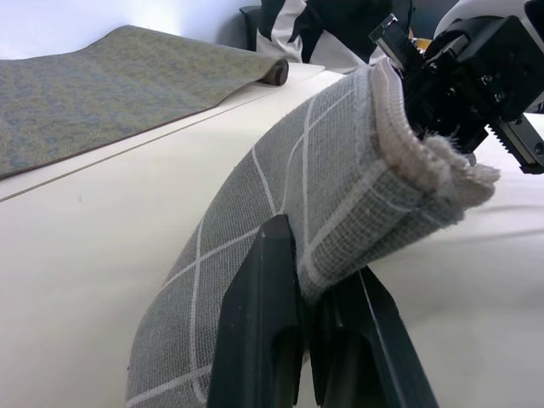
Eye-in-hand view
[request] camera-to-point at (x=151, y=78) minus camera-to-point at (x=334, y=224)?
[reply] 37.1cm behind.
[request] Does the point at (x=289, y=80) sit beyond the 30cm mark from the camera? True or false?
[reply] True.
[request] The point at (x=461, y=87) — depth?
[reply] Somewhere near 14.9cm.
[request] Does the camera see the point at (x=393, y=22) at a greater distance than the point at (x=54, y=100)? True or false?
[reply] False.
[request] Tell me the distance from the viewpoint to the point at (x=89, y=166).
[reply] 25.6cm.
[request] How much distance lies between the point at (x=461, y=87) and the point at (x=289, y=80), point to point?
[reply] Looks like 39.1cm.
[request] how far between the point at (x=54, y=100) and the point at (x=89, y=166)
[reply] That's roughly 14.7cm.
